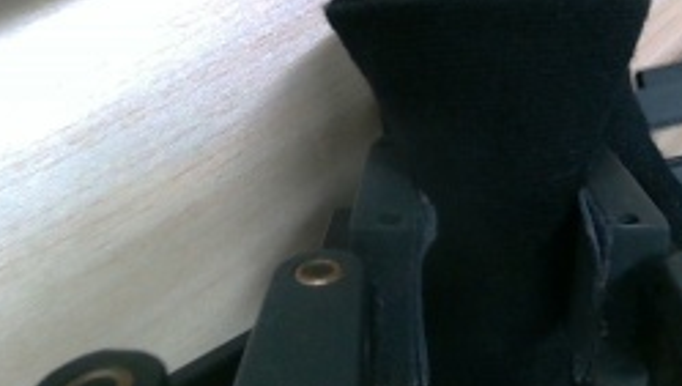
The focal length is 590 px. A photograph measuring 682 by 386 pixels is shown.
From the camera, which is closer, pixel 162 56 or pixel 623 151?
pixel 623 151

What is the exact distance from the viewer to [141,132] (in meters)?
0.11

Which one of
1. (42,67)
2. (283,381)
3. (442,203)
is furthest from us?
(42,67)

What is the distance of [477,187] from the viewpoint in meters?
0.08

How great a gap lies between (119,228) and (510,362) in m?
0.07

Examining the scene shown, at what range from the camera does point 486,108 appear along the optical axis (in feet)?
0.24

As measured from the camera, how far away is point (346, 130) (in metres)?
0.13

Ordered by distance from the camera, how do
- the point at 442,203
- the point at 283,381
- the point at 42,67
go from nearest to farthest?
the point at 283,381, the point at 442,203, the point at 42,67

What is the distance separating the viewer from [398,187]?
0.281 feet

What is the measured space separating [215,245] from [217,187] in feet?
0.04

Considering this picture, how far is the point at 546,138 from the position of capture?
2.93 inches

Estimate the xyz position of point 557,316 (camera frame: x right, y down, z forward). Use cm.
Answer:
(3.3, 1.9, 8.8)

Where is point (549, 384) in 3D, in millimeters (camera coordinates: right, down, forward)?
(32, 30, 91)

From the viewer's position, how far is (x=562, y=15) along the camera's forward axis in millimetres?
66

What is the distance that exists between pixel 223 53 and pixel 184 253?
0.126 ft

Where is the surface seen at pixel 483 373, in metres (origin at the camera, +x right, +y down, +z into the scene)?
(0.022, 0.027, 0.091)

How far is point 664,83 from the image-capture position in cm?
13.4

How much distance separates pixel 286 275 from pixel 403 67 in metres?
0.03

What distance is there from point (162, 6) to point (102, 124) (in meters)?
0.02

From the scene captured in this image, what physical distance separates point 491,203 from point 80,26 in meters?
0.08

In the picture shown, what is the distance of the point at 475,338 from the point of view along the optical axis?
0.09 meters

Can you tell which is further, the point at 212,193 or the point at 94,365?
the point at 212,193
